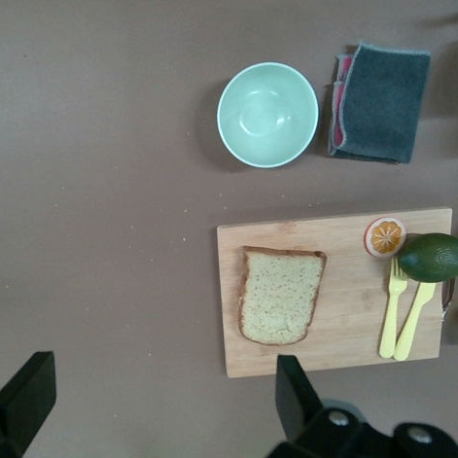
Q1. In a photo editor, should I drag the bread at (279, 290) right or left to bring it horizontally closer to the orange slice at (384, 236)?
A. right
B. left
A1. A

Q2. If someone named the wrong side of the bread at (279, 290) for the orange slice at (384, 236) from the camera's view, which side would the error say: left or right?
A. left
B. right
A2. A

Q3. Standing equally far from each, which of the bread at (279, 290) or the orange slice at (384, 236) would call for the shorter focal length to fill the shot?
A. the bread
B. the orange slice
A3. A

